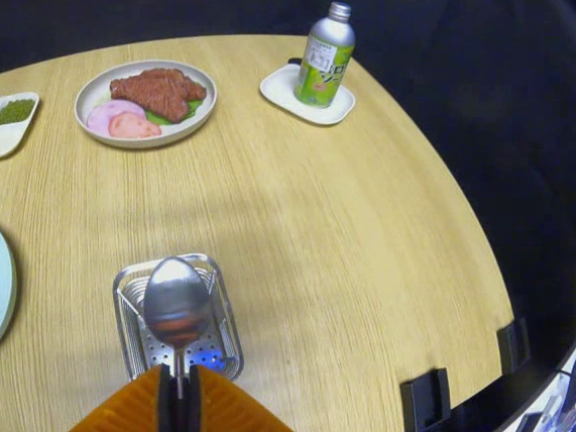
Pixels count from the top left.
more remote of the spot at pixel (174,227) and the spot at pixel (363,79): the spot at pixel (363,79)
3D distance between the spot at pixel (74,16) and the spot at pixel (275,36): 44 cm
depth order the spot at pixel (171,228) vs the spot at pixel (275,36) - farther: the spot at pixel (275,36)
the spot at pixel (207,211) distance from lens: 35 cm
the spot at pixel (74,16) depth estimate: 47 cm
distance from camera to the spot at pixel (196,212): 35 cm
